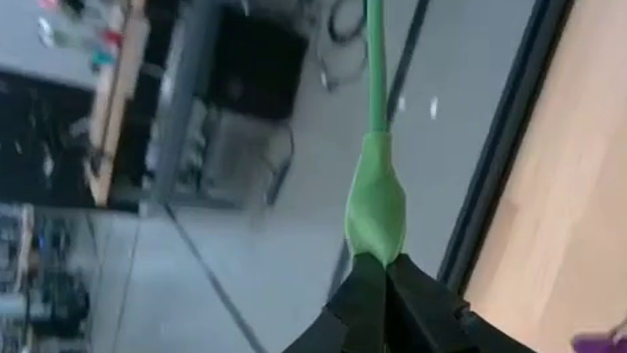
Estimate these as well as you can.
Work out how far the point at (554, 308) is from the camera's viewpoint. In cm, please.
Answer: About 28.3 centimeters.
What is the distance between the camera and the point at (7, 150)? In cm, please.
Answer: About 307.4 centimeters.
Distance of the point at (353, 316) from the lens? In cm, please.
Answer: About 7.0 centimeters.
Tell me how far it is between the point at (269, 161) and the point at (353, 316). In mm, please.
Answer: About 2489 millimeters.
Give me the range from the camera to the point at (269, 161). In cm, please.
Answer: About 254.3 centimeters.
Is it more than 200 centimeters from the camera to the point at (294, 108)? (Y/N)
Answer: Y.
